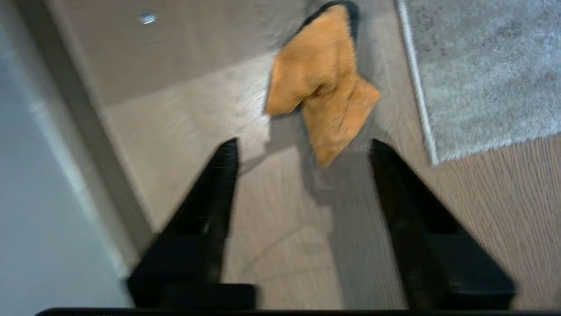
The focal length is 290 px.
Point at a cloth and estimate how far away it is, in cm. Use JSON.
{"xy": [322, 88], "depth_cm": 31.0}
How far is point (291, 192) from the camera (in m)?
0.394
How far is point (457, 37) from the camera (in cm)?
32.0
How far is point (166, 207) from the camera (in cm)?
41.0
